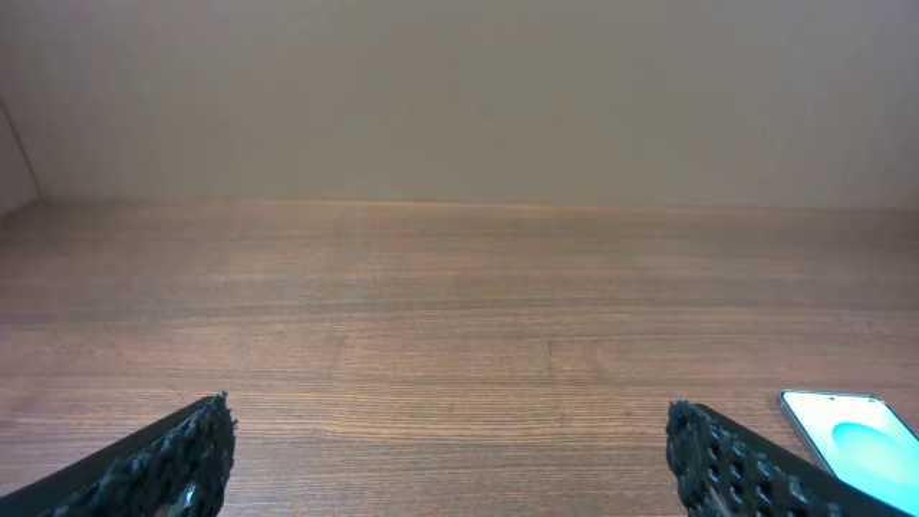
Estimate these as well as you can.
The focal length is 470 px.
### By how much should the gripper move forward to bring its tips level with the phone located at <859, 440>?
14.4 centimeters from the fingertips.

### How far laterally do the gripper fingers have to travel to be aligned with the phone located at <859, 440>?
Estimate: 25.6 centimeters right.

### The phone located at <859, 440>: how far above or below the gripper axis, as the wrist camera sees it?
A correction of 16.1 centimeters down.

